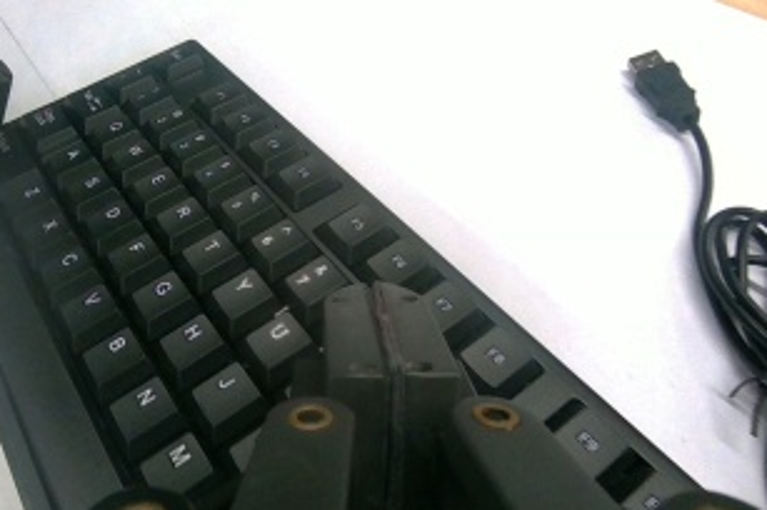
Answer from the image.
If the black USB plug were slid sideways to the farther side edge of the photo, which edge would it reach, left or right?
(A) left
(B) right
(A) left

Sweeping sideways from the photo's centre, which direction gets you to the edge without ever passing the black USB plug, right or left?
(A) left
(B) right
(A) left

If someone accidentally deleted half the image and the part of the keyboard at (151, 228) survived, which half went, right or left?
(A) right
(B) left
(A) right

